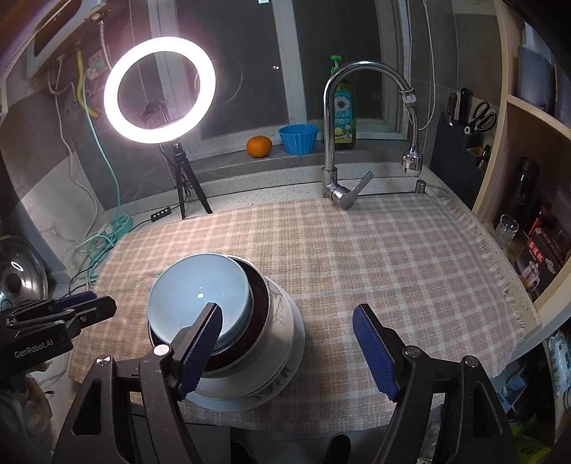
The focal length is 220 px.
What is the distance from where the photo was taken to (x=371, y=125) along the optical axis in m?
0.648

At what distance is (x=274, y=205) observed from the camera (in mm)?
498

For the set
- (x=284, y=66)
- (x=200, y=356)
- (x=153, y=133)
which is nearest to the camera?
(x=200, y=356)

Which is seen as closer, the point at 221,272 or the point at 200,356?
the point at 200,356

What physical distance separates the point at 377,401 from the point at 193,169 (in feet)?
2.357

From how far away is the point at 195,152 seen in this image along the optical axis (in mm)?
650

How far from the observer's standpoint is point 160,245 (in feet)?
1.469

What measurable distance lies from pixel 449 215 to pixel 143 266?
0.715 metres

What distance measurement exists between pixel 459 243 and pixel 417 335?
245 millimetres

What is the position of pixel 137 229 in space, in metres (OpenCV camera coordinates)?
(-0.465, -0.057, 0.573)

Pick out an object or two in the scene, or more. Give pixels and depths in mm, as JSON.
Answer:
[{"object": "tripod", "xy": [179, 157], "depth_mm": 462}, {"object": "floral bowl", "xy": [282, 318], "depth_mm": 261}, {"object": "blue bowl", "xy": [198, 289], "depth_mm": 220}, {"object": "faucet", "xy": [329, 142], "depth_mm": 406}, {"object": "blue cup", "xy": [298, 139], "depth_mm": 534}]

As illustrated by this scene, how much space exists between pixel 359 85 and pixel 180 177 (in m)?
0.635

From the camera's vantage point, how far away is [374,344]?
84 millimetres

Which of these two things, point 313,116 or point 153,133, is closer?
point 153,133

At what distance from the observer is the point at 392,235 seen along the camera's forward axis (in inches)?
15.63

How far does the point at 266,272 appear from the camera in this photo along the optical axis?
0.363m

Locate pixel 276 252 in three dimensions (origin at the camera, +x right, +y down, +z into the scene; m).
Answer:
(-0.018, 0.007, 0.394)

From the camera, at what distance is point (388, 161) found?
0.589m
